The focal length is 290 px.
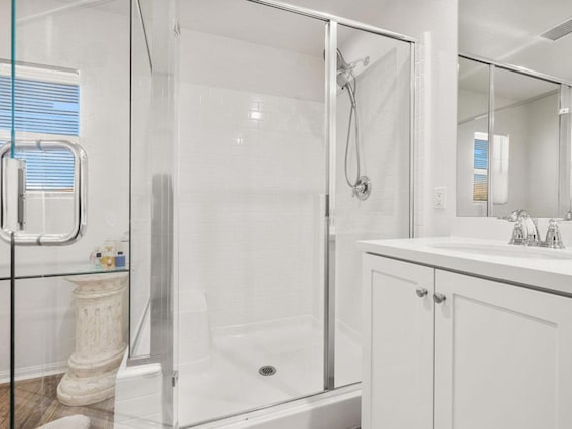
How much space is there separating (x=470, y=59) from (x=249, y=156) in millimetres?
1521

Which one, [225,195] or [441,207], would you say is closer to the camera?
[441,207]

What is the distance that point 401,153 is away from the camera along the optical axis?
1718mm

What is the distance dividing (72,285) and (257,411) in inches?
37.7

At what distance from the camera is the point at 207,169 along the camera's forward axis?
2.23 meters

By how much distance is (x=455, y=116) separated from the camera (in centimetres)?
153

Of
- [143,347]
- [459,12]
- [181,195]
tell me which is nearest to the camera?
[143,347]

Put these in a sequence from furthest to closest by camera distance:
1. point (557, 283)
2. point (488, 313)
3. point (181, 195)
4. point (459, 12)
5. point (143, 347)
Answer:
point (181, 195), point (459, 12), point (143, 347), point (488, 313), point (557, 283)

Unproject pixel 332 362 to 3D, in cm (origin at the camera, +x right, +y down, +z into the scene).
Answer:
(23, 73, 144)

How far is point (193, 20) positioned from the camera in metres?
2.08

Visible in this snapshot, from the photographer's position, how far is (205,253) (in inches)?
87.6

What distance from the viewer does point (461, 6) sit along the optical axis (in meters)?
1.48

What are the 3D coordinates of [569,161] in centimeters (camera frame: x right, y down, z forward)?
(104, -19, 109)

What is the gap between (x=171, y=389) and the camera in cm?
123

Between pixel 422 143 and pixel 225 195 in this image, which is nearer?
pixel 422 143

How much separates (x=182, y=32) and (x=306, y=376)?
2.53m

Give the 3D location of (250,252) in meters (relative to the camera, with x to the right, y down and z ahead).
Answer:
(-0.29, 0.30, 2.35)

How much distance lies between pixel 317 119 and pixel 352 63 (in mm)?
770

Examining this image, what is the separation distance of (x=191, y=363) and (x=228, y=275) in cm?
69

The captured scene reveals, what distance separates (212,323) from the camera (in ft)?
7.30

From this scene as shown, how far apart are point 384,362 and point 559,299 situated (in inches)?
23.0

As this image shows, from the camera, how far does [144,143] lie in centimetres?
107

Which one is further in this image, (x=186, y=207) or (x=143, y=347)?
(x=186, y=207)
